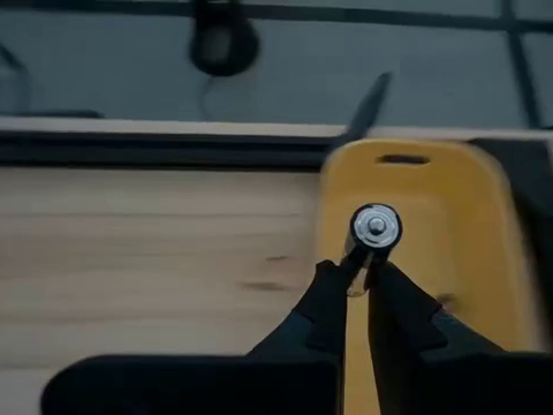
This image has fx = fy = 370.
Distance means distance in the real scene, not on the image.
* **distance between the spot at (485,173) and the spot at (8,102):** 1.49 m
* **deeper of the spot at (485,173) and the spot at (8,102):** The spot at (8,102)
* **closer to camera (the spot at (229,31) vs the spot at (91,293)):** The spot at (91,293)
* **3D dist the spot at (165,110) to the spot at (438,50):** 1.01 m
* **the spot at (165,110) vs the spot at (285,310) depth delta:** 1.03 m
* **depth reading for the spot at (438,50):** 1.35 m
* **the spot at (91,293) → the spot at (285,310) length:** 0.12 m
